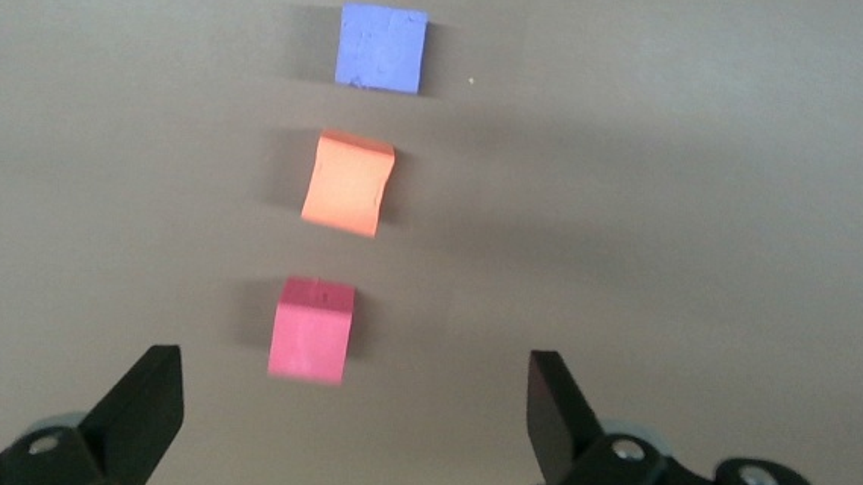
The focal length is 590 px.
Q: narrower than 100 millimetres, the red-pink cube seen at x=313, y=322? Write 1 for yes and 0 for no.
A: 1
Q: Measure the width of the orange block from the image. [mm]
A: 56 millimetres.
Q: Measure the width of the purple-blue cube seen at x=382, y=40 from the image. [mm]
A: 61 millimetres.
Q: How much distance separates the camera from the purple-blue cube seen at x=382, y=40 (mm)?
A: 428 millimetres.
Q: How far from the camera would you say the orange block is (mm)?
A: 454 millimetres.
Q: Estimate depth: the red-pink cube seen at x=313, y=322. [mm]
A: 466 millimetres.
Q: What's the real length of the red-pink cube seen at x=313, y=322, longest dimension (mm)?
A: 83 millimetres.
